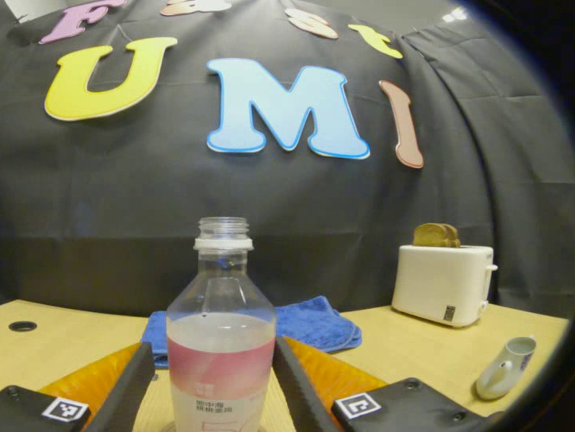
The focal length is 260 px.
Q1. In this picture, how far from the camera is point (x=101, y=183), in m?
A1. 0.400 metres

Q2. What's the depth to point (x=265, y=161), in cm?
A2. 51.0 centimetres

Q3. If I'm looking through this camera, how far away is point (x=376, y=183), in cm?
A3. 59.7 centimetres

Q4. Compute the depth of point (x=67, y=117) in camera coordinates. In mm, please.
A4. 373 millimetres

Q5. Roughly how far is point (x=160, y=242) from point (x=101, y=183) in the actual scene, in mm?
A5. 190 millimetres

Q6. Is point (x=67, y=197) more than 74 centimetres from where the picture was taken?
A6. no

